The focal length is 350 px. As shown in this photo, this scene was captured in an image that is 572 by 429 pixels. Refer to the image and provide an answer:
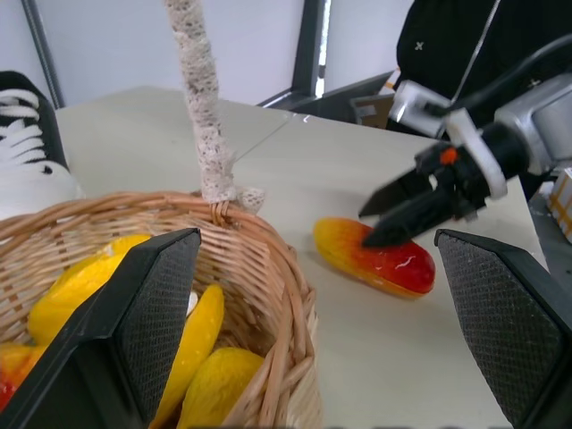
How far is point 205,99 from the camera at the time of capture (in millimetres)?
177

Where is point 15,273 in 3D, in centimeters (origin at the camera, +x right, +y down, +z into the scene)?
(-16.1, 3.4, 20.9)

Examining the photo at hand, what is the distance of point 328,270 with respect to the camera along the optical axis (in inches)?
12.36

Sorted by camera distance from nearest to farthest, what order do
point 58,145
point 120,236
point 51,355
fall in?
1. point 51,355
2. point 120,236
3. point 58,145

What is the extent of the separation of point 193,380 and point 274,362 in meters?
0.084

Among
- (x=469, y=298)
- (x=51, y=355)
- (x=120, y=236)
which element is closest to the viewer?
(x=51, y=355)

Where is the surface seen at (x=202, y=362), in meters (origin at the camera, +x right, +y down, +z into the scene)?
(-0.045, 0.079, 0.190)

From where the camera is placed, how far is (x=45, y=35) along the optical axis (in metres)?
0.791

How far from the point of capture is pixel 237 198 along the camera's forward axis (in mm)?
216

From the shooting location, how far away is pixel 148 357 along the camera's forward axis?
0.068 metres

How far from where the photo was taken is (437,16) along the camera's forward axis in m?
0.800

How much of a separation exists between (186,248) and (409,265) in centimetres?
22.1

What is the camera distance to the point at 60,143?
366mm

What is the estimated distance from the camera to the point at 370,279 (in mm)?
290

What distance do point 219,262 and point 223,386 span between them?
0.271 ft

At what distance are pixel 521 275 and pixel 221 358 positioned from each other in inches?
5.96

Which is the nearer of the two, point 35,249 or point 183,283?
point 183,283

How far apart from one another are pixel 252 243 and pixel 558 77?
0.251 m

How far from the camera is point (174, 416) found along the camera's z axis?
0.592ft

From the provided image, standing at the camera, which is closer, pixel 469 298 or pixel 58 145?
pixel 469 298

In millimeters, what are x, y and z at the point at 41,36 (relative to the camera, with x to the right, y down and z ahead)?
(-547, -403, 782)

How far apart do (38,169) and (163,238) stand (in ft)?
0.984

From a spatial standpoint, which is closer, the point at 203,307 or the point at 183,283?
the point at 183,283
